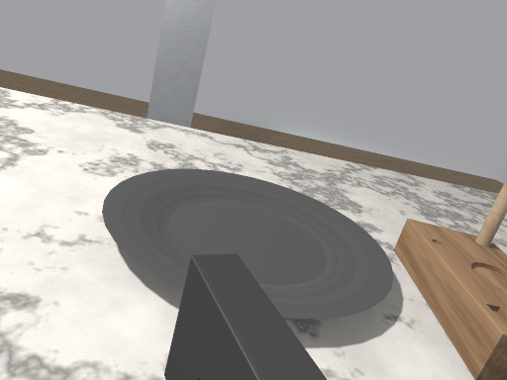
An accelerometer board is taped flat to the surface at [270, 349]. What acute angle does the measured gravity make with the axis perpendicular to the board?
0 degrees
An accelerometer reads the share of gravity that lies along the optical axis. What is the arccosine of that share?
70 degrees
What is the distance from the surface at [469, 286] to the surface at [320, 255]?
12 centimeters
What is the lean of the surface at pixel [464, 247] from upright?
90 degrees
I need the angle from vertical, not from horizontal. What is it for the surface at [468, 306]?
0 degrees
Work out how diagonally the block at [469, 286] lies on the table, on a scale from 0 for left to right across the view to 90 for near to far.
88 degrees
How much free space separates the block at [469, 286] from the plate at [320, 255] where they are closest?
3 centimeters
